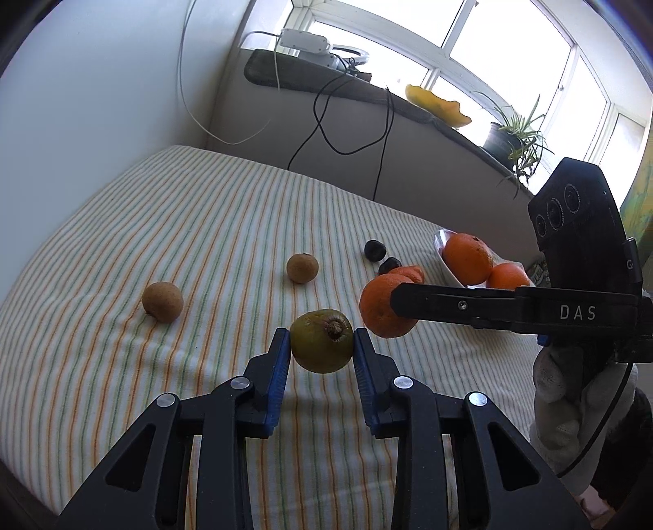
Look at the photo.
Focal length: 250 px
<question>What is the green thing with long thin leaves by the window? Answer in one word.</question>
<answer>Plant</answer>
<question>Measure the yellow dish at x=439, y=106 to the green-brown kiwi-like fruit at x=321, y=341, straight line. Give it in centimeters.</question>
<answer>approx. 60.0 centimeters</answer>
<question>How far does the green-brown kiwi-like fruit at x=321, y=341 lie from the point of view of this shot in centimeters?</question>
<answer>approx. 11.2 centimeters</answer>
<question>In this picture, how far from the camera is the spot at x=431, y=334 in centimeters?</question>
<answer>approx. 21.3 centimeters</answer>
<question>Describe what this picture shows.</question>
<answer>A black two-fingered gripper, held by a gloved hand, reaches over a striped cloth with several round fruits on it, near a windowsill with a plant.</answer>
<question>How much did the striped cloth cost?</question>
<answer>The photo doesn't show its price, so I can't tell.</answer>
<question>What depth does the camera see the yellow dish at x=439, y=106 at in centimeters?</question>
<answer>approx. 44.6 centimeters</answer>
